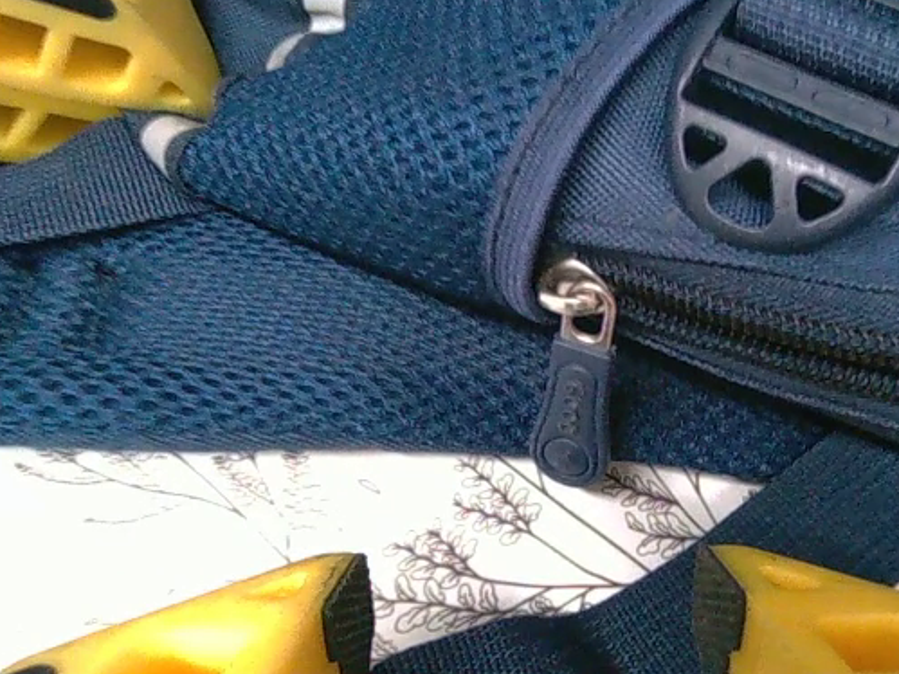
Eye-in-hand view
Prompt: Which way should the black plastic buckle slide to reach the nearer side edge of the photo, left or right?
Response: Right.

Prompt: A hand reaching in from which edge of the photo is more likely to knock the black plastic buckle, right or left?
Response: Right.

